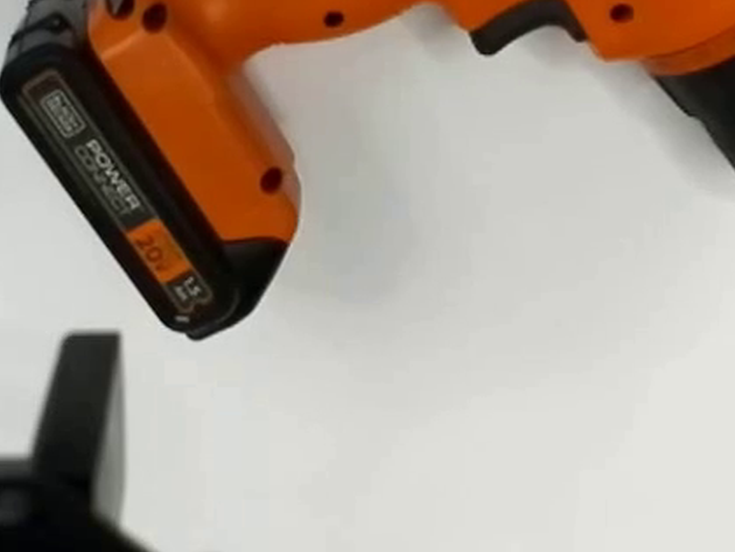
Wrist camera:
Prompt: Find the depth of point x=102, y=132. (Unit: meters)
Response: Roughly 0.367 meters

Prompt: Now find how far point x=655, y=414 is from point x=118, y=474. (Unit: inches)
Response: Roughly 16.0 inches

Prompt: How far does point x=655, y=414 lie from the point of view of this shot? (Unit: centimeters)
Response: Roughly 52.4 centimeters

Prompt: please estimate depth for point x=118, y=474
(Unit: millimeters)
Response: Roughly 144 millimeters

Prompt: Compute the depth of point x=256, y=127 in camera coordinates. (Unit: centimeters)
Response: Roughly 39.1 centimeters

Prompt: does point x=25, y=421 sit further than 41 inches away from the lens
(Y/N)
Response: N

